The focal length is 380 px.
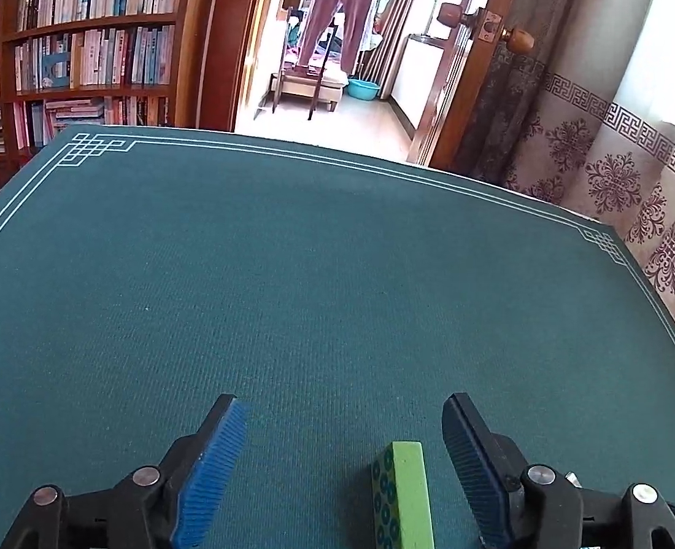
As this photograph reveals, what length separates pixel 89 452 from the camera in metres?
0.133

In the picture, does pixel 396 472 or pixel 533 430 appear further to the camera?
pixel 533 430

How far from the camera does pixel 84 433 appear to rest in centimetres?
13.9

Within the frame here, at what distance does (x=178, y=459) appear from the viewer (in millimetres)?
77

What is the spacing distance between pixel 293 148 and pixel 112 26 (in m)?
1.108

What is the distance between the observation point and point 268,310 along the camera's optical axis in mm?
223

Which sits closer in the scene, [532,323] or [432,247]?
[532,323]

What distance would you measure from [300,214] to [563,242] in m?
0.312

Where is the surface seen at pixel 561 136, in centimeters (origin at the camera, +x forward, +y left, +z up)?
(70.9, -50.3, 32.2)

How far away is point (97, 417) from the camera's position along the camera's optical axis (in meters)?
0.147

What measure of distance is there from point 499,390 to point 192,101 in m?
1.327

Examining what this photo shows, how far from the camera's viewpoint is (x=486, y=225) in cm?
36.6

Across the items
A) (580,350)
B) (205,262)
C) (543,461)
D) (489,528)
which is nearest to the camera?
(489,528)

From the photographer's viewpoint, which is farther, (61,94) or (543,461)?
(61,94)

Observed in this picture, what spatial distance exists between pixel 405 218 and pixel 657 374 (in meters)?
0.300

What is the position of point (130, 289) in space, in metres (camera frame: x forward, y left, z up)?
(0.208, 0.128, -0.007)

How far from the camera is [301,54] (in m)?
2.335

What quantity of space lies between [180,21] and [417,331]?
1.136m

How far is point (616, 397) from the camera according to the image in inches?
9.12

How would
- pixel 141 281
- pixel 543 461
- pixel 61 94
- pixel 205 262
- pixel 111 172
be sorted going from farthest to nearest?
pixel 61 94
pixel 111 172
pixel 205 262
pixel 141 281
pixel 543 461

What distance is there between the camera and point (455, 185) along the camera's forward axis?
1.365 ft

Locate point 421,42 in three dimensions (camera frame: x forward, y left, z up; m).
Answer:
(3.311, -0.840, 2.416)

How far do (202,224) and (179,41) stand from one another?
0.998 meters
